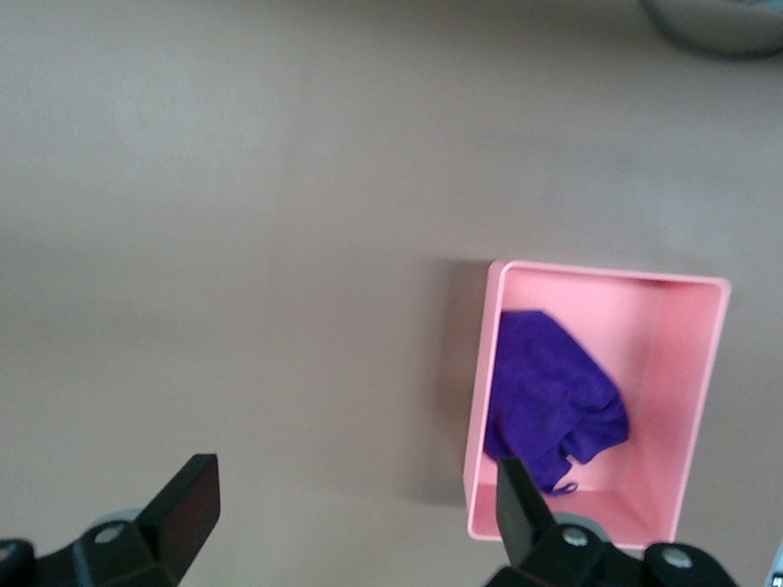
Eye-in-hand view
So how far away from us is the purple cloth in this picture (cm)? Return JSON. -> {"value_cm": 59.2}
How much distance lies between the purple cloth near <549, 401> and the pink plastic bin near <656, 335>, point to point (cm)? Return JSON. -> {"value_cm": 16.4}
